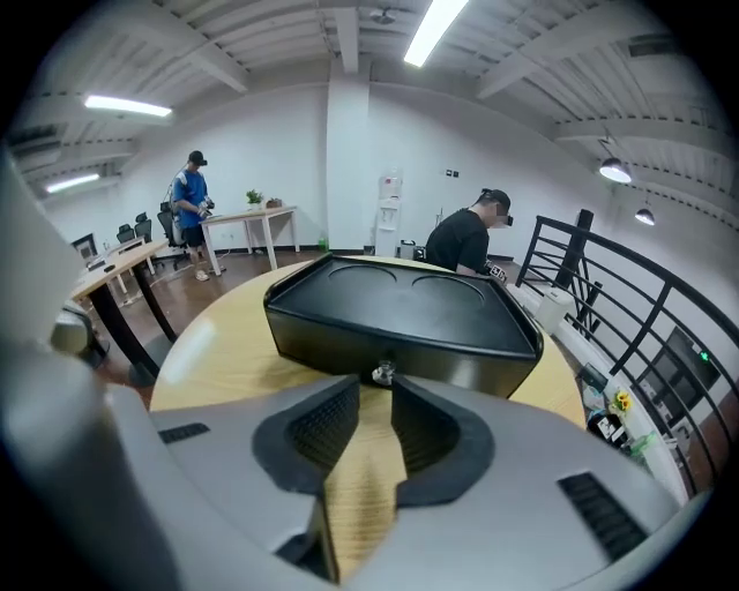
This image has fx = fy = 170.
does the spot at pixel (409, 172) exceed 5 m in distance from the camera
no
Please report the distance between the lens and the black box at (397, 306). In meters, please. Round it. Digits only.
0.1
